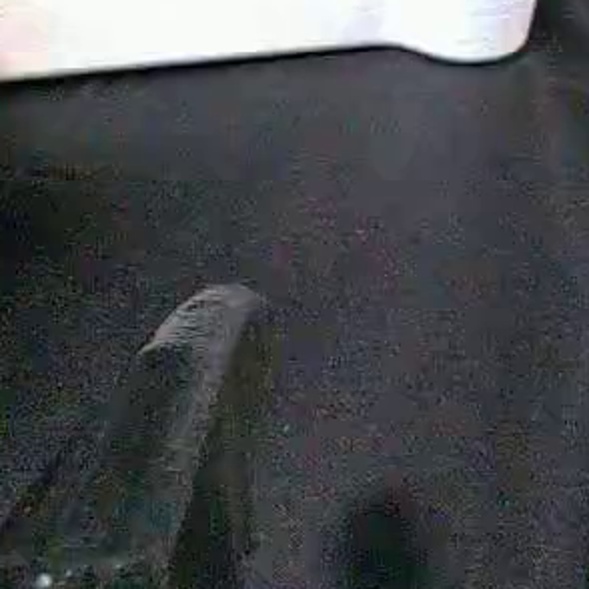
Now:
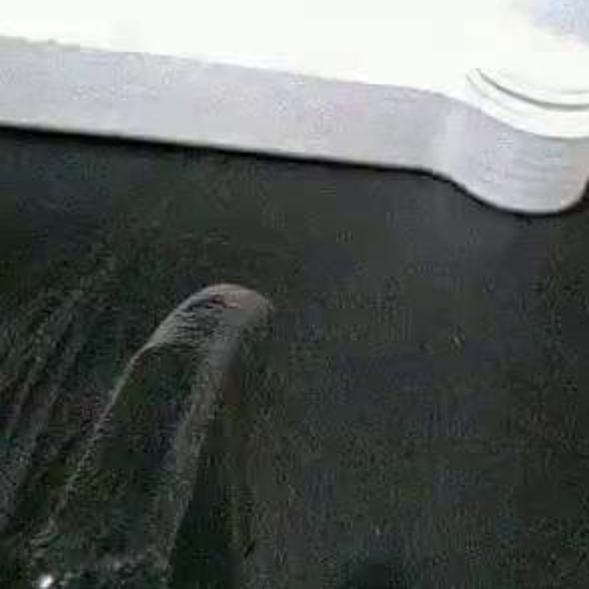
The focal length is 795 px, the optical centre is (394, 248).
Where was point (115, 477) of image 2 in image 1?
on the gripper
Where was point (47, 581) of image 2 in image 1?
on the gripper
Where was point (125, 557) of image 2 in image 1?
on the gripper
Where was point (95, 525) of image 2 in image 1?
on the gripper
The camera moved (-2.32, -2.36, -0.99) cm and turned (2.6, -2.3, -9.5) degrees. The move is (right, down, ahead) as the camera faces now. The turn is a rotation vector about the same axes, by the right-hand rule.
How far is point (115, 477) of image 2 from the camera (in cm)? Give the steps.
Match in image 1: it moves with the camera, so can't triangulate
Depth by eye ≈ 6.8 cm
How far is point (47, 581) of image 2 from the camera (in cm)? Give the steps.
Match in image 1: it moves with the camera, so can't triangulate
Depth by eye ≈ 5.9 cm
